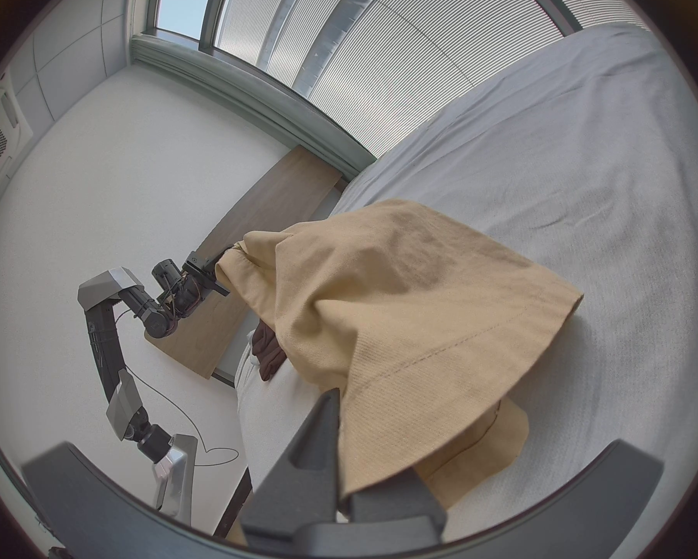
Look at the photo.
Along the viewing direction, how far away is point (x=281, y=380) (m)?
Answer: approximately 0.393 meters
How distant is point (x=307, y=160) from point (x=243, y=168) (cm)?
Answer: approximately 43.5 centimeters
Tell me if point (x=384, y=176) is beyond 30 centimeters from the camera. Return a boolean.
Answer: true
